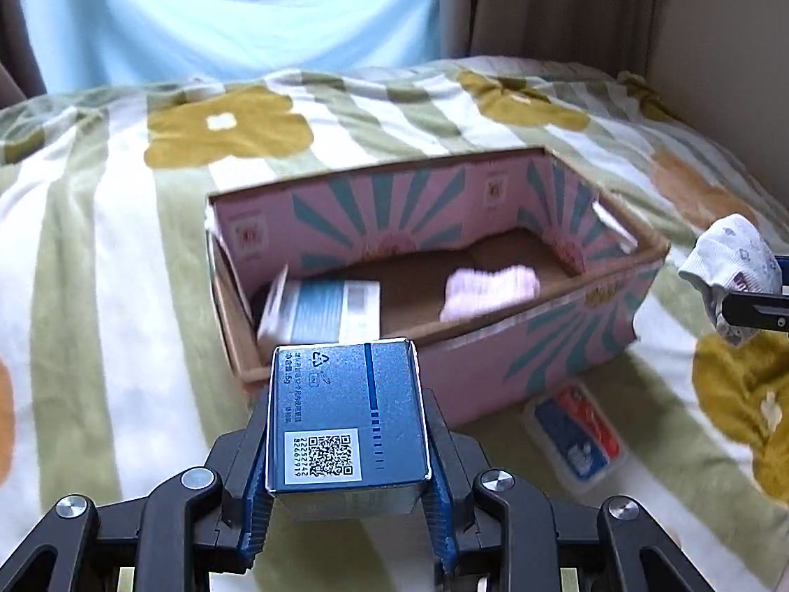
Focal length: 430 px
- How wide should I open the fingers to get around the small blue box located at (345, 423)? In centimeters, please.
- about 3.4 centimeters
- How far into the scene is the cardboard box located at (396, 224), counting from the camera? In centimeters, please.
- about 36.9 centimeters
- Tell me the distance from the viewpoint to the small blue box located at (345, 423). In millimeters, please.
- about 90 millimeters
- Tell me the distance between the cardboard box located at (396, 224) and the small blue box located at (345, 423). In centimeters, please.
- about 29.4 centimeters
